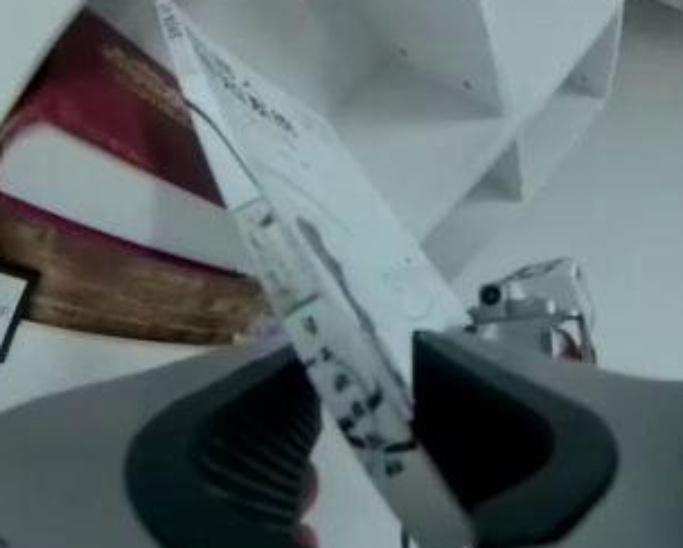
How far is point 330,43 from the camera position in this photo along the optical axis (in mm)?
411

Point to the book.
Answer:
(287,213)

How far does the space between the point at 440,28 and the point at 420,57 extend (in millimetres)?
108

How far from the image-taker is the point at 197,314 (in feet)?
2.748

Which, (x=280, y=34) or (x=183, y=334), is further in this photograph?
(x=183, y=334)

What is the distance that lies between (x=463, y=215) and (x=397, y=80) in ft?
1.073

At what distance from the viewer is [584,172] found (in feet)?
2.780

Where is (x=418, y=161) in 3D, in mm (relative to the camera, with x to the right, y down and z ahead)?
(104, -149, 431)

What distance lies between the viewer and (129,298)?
0.676 m

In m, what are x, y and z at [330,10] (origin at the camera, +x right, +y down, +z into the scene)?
(-0.020, -0.355, 0.369)

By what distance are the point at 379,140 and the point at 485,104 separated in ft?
0.523

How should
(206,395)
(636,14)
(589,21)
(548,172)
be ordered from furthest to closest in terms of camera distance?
(636,14)
(548,172)
(589,21)
(206,395)

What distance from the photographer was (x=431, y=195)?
418 mm

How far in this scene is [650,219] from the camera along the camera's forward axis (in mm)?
751

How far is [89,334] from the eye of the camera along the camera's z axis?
1.943ft

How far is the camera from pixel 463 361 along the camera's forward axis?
3.18 inches

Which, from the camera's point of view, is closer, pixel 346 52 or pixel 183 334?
pixel 346 52

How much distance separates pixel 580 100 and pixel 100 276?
3.444ft
